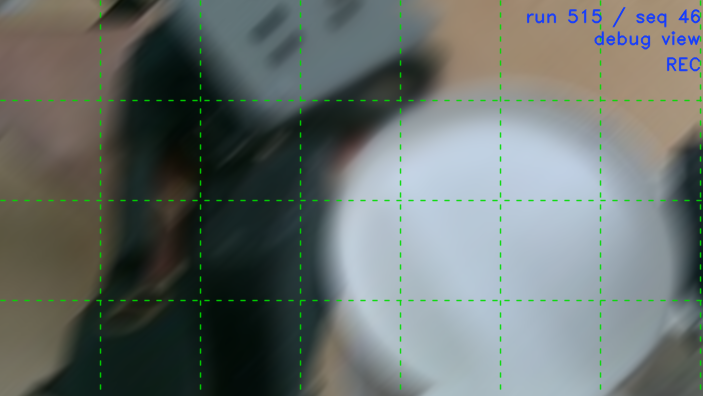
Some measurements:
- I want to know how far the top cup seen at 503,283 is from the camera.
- 0.089 metres
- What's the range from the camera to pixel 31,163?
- 0.247 metres
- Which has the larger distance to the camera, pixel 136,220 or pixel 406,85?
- pixel 406,85
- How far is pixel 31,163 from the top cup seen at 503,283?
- 0.207 metres
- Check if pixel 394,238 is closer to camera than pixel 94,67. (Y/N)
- Y
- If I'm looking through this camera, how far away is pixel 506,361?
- 0.084 metres
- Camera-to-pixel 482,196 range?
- 0.095 metres
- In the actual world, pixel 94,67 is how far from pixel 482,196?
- 0.186 metres
